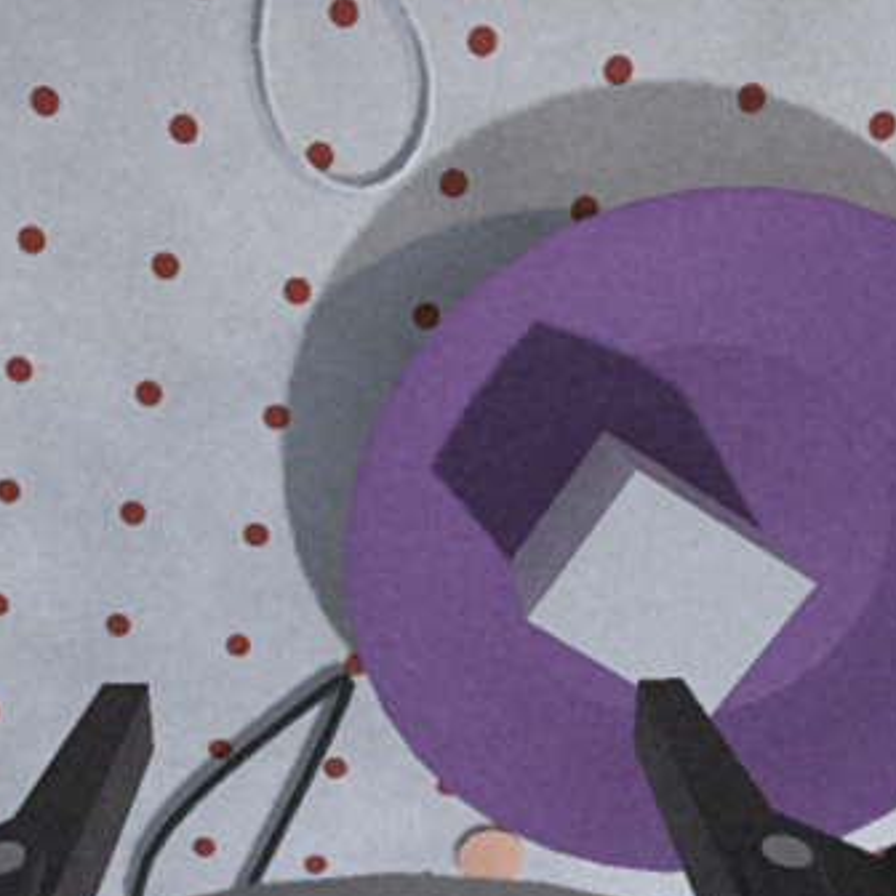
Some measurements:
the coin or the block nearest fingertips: The block
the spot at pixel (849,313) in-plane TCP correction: 0.144 m to the right, then 0.024 m up
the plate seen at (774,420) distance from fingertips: 0.237 m
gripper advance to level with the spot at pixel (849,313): 0.192 m
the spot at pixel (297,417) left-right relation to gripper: Left
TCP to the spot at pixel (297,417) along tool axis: 0.203 m
